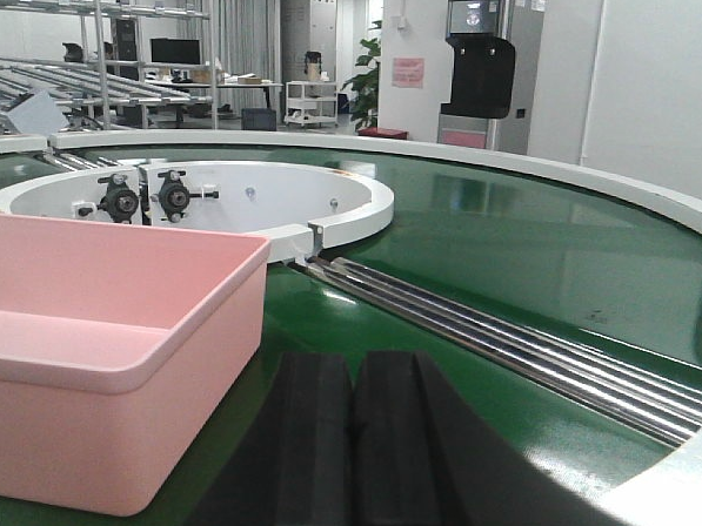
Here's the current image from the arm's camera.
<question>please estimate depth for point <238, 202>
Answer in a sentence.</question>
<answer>Relative to the camera, point <238, 202> sits at a depth of 117.7 centimeters.</answer>
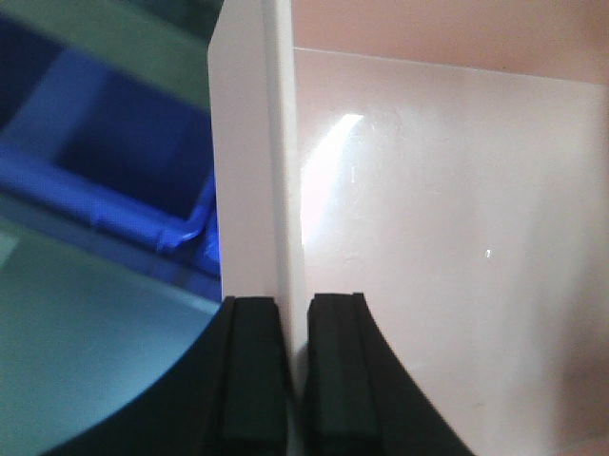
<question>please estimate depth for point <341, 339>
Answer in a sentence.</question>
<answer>Relative to the camera, point <341, 339> sits at a depth of 8.7 centimeters.</answer>
